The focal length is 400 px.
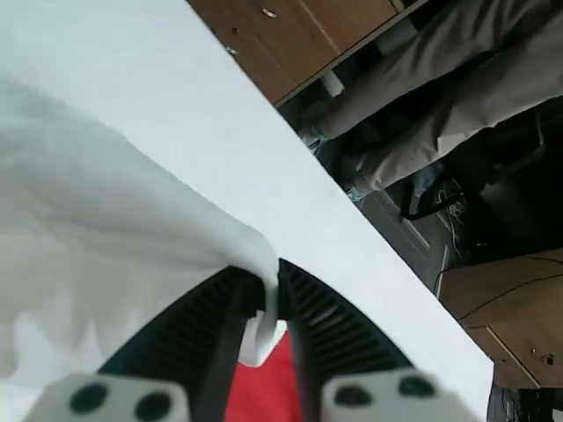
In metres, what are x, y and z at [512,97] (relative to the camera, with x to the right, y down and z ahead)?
(0.597, -0.309, 1.075)

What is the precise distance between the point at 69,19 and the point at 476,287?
179.1cm

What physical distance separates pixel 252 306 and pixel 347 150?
157.8cm

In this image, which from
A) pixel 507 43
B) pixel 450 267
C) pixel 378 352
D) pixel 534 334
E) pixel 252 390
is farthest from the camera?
pixel 450 267

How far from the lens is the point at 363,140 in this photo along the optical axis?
1.718 meters

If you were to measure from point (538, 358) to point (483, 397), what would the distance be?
128.2cm

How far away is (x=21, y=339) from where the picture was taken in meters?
0.206

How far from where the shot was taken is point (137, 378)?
0.263ft

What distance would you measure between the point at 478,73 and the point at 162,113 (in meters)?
1.070

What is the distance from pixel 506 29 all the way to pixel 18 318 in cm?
118.4

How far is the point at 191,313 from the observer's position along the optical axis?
10.2 cm

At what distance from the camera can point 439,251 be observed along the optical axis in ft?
6.105

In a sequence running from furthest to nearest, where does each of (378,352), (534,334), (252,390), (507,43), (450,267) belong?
(450,267), (534,334), (507,43), (252,390), (378,352)

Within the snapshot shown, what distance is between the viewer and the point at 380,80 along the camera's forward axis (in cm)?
131.6

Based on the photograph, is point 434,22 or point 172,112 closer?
point 172,112

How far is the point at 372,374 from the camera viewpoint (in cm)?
8.0

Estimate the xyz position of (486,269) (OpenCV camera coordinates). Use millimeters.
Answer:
(884, 264, 1806)

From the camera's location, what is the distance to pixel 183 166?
322 millimetres

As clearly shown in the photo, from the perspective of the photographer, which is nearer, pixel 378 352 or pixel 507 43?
pixel 378 352

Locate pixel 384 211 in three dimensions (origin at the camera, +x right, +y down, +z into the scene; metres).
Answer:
(0.394, 0.000, 1.665)

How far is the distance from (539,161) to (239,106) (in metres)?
1.872

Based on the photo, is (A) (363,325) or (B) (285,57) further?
(B) (285,57)

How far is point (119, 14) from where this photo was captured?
321 mm
